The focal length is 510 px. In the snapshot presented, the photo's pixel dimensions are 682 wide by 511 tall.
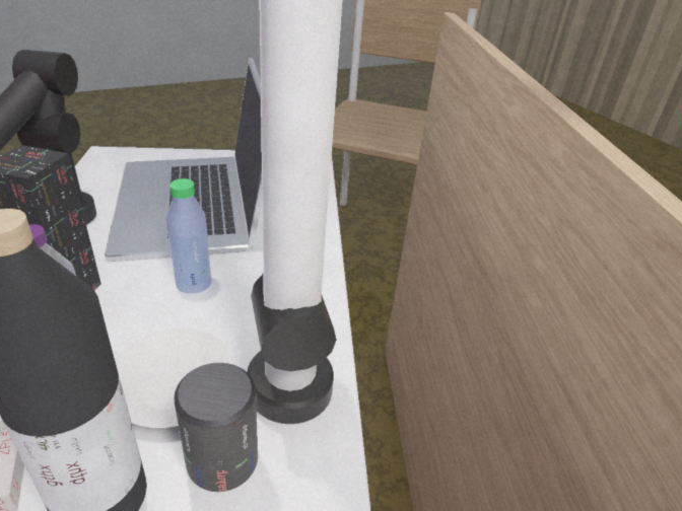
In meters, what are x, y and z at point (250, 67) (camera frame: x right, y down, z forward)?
(-0.170, -0.351, 0.948)

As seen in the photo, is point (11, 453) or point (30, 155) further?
point (30, 155)

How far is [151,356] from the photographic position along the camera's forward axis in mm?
619

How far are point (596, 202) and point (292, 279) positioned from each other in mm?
292

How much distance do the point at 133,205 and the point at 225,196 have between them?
0.17 metres

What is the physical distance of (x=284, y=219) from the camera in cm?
43.4

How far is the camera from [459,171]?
0.90 metres

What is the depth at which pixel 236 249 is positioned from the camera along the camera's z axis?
81.8cm

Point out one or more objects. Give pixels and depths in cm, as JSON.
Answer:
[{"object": "plate", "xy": [162, 370], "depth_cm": 60.6}, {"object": "can", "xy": [217, 425], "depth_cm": 43.4}, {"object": "laptop", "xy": [214, 189], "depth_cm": 96.0}]

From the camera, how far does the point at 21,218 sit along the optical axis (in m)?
0.31

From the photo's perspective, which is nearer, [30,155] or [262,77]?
[262,77]

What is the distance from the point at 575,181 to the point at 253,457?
1.383 feet

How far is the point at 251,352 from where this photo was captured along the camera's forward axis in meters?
0.65

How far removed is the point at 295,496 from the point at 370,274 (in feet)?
4.52

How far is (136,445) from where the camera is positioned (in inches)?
17.92

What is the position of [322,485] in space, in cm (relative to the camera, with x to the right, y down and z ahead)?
(-1.9, 22.9, 51.2)

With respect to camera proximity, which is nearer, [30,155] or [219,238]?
[30,155]

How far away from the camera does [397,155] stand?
1.62m
